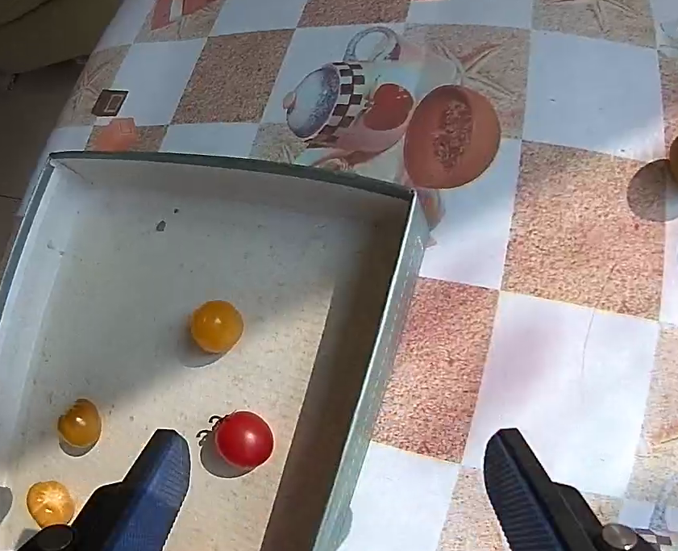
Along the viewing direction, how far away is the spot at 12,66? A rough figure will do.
119 cm
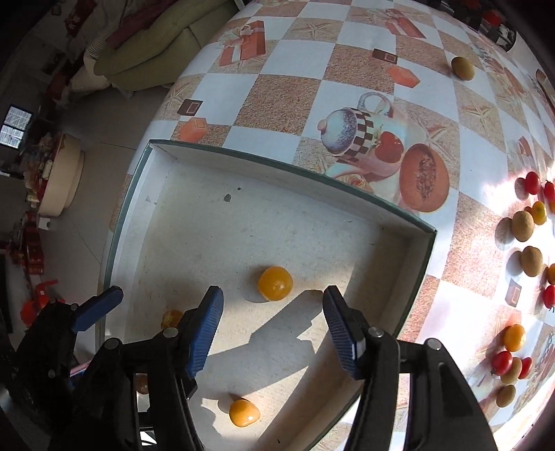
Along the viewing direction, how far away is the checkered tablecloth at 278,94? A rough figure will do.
15 cm
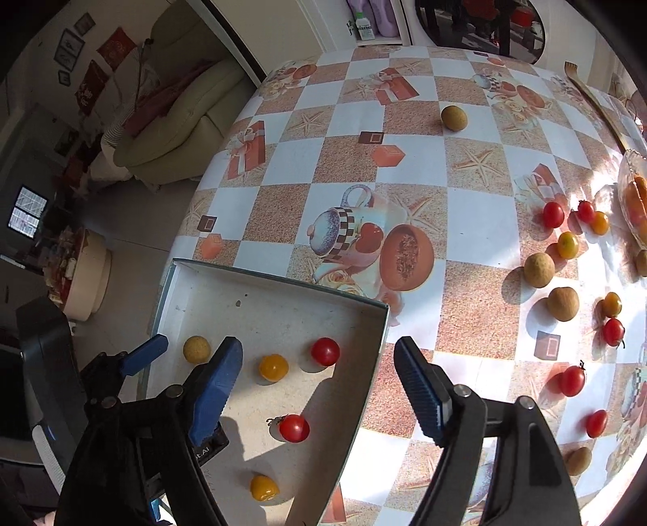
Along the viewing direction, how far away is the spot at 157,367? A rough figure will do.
21 cm
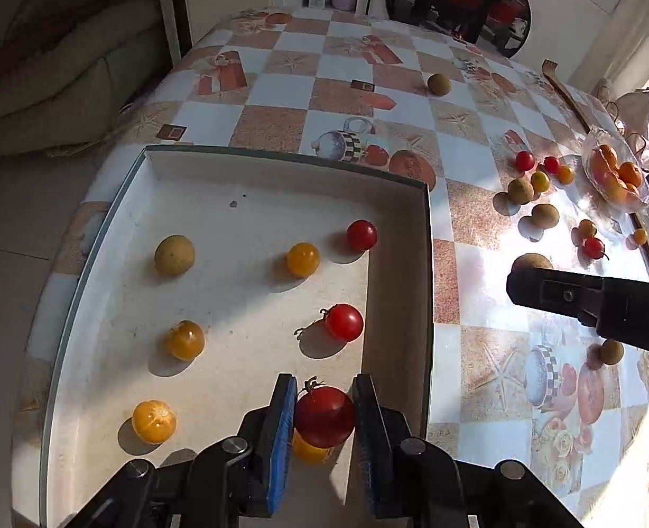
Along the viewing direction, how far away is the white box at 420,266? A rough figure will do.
20 cm
